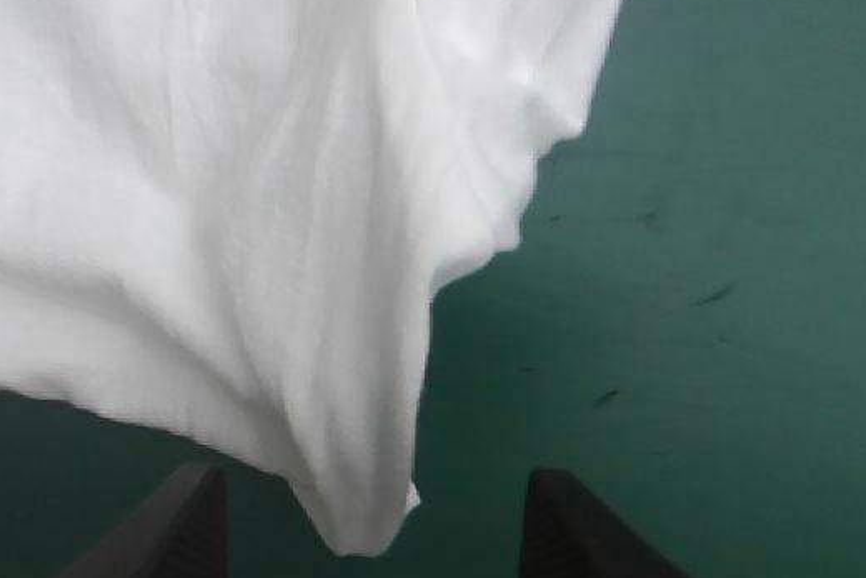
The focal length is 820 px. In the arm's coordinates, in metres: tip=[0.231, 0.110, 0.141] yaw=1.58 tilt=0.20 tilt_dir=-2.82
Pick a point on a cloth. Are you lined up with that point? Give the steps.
Cloth: pixel (169, 189)
Where the gripper would land: (387, 409)
Error right in the picture ≈ -0.047 m
Error up in the picture ≈ 0.047 m
Picture right, in the arm's axes = (cos(yaw), sin(yaw)) = (cos(1.58), sin(1.58)) = (-0.009, 1.000)
Picture up, in the arm's axes = (-sin(yaw), cos(yaw)) = (-1.000, -0.009)
Move = error right × picture right + error up × picture up = -0.047 × (-0.009, 1.000) + 0.047 × (-1.000, -0.009) = (-0.047, -0.047) m
New position = tip + move = (0.231, 0.110) + (-0.047, -0.047) = (0.184, 0.063) m
Length of the move = √((-0.047)² + (-0.047)²) = 0.066 m
Lined up (within 0.02 m)? 0.066 ≥ 0.02, so no
